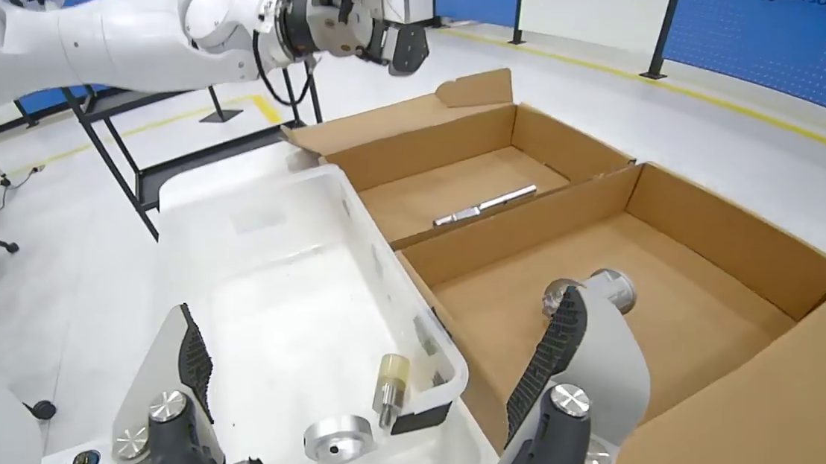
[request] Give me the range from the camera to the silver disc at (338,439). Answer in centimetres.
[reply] 26.4 cm
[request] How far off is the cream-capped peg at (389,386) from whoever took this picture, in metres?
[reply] 0.290 m
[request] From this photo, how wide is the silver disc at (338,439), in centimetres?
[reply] 3.4 cm
